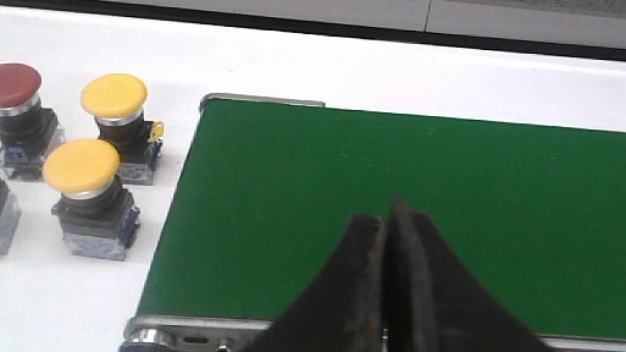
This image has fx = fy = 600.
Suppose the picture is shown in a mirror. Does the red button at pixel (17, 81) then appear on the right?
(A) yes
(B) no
A
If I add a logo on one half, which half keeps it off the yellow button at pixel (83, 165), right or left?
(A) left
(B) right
B
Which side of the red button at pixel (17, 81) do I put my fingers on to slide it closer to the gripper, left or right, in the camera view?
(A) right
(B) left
B
